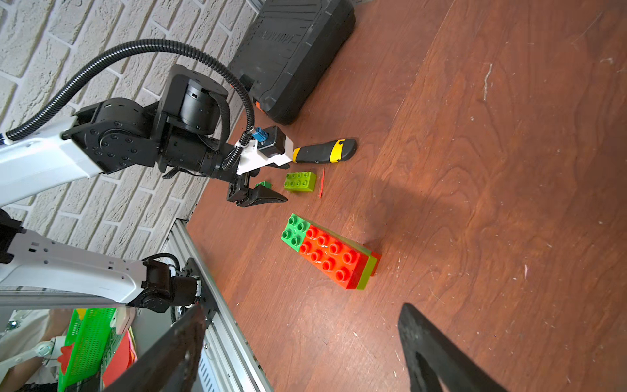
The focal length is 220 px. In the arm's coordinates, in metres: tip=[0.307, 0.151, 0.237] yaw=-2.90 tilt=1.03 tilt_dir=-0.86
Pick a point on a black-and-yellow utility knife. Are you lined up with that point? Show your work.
Black-and-yellow utility knife: pixel (324, 151)
Where the gripper would land if lowered straight down: (417, 304)
Gap right in the picture ~ -0.113 m
Gap up in the picture ~ 0.236 m
Picture right, in the arm's axes = (cos(yaw), sin(yaw)) = (cos(-2.90), sin(-2.90)) = (-0.971, -0.239)
Picture up, in the arm's axes = (-sin(yaw), cos(yaw)) = (0.239, -0.971)
Move = gap right * picture right + gap up * picture up = -0.113 * (-0.971, -0.239) + 0.236 * (0.239, -0.971) = (0.166, -0.202) m
Target = tip + move = (0.307, 0.151) + (0.166, -0.202) = (0.473, -0.051) m
Length of the move = sqrt(0.166**2 + (-0.202)**2) = 0.261 m
Lined up (within 0.02 m)? 0.261 >= 0.02, so no
